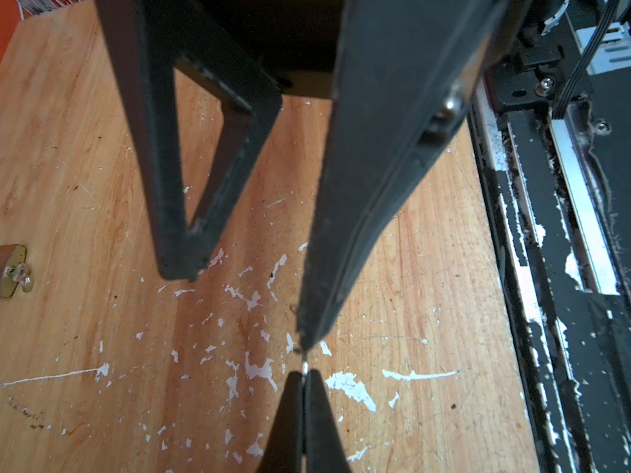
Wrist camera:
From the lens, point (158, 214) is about 8 cm away.
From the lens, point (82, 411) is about 25 cm away.
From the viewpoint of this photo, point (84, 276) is 29 cm away.
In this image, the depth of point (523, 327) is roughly 21 cm.
